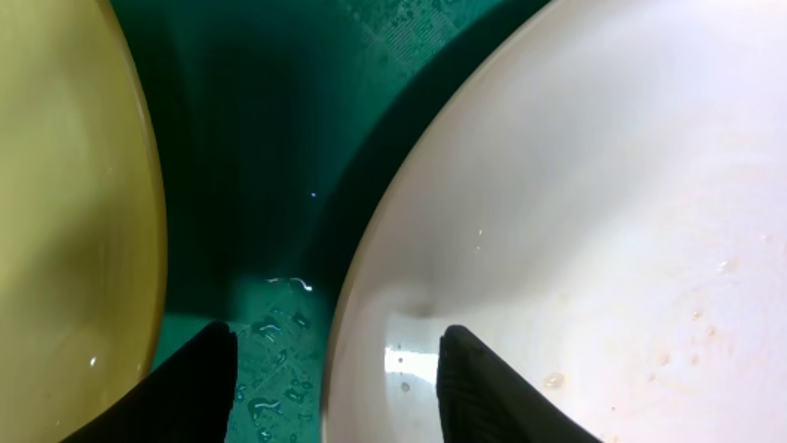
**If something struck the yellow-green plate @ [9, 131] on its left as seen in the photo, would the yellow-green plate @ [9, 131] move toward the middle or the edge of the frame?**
the middle

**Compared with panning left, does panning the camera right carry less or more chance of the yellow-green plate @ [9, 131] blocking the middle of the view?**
less

